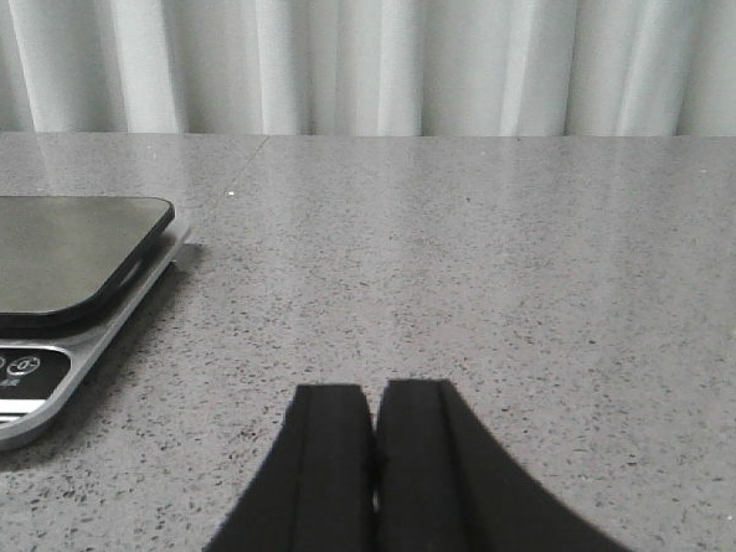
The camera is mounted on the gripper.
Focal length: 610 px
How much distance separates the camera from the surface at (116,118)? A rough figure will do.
The distance from the camera to the surface at (116,118) is 29 inches.

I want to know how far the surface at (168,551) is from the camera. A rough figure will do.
In camera coordinates, the surface at (168,551) has a depth of 8 inches.

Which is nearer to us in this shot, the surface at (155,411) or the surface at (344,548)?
Out of the surface at (155,411) and the surface at (344,548), closest to the camera is the surface at (344,548).

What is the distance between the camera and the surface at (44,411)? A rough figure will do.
From where the picture was taken, the surface at (44,411) is about 9 inches away.

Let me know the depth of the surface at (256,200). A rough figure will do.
Relative to the camera, the surface at (256,200) sits at a depth of 20 inches.

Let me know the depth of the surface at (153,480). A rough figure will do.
The estimated depth of the surface at (153,480) from the camera is 9 inches.

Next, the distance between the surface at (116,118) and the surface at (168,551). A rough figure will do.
As the crow flies, the surface at (116,118) to the surface at (168,551) is 26 inches.

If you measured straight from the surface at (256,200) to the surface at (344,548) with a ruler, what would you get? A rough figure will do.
In the real scene, the surface at (256,200) and the surface at (344,548) are separated by 18 inches, point to point.

